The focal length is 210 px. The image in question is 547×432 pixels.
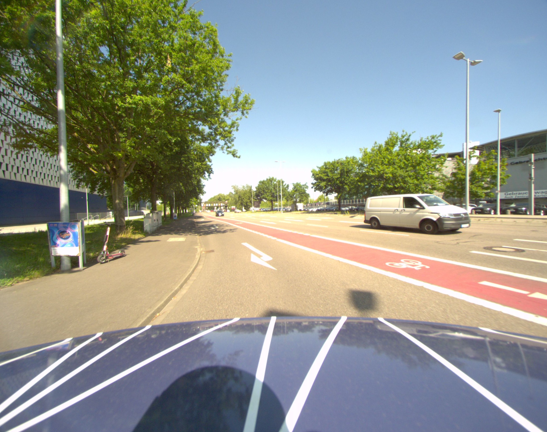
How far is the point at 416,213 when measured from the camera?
9.83 meters

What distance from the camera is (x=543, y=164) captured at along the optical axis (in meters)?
30.0

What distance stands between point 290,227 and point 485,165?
79.3ft

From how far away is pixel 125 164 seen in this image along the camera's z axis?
10189 millimetres

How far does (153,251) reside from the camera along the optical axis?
8846mm

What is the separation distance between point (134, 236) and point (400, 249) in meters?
13.2

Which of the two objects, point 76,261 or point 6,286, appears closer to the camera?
point 6,286

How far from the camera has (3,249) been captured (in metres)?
6.96

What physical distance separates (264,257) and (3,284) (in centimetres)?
627

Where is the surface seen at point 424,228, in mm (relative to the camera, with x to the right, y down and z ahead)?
(6906, 568, 9529)

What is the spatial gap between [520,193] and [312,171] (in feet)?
105

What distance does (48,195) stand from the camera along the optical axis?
89.3 feet

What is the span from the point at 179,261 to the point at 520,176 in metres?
49.3

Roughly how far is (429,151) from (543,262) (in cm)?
2712

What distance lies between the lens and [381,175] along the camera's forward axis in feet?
107

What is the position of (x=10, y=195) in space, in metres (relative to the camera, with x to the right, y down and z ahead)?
(-27.14, -2.13, 21.55)

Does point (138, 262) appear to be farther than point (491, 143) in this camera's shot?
No

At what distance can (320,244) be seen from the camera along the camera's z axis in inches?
363

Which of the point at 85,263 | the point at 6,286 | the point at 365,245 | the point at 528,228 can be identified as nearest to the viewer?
the point at 6,286

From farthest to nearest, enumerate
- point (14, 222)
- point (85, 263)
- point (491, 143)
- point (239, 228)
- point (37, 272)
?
1. point (491, 143)
2. point (14, 222)
3. point (239, 228)
4. point (85, 263)
5. point (37, 272)

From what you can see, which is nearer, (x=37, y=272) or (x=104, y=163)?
(x=37, y=272)

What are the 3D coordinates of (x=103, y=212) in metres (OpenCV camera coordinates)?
(-35.45, -0.76, 43.50)

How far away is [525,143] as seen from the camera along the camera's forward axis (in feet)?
115
